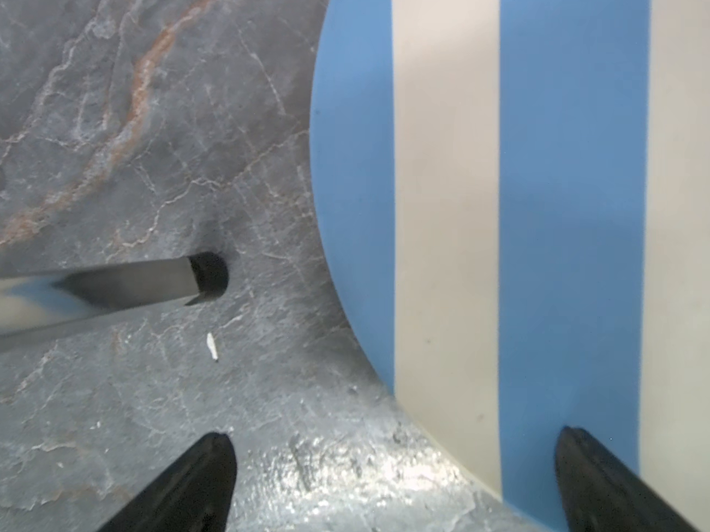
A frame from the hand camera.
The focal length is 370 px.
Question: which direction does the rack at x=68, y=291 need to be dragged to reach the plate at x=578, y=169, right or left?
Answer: Right.

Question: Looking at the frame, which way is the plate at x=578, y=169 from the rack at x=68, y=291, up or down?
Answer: Up.

